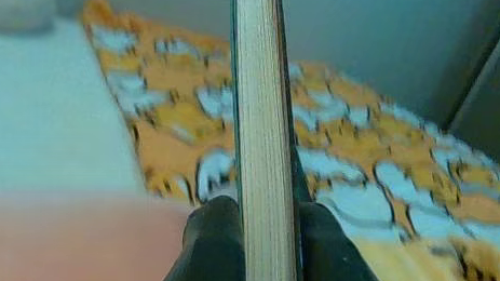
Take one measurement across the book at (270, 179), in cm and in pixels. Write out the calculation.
Real size ≈ 1.1 cm
Endpoints: (239, 181), (295, 179)
Size in the image = √((295 − 239)² + (181 − 179)²) = 56 px
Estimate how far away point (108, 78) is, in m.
0.783
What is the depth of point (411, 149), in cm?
87.2
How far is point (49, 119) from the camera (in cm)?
61.1
